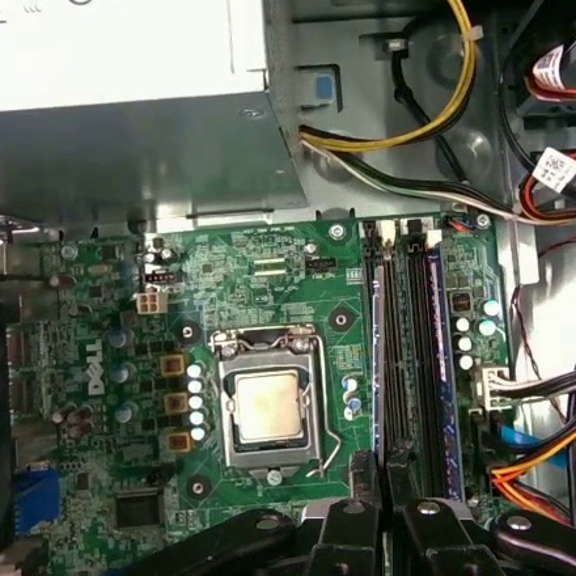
What's the camera depth reading for the CPU socket at (x=270, y=365)? Answer in a sentence.

The depth is 24.7 cm.

Do you know how wide the CPU socket at (x=270, y=365) is? Answer in a sentence.

I'd say 4.6 cm.

Next: overall length of the CPU socket at (x=270, y=365). Tell me briefly.

Estimated 6.7 cm.

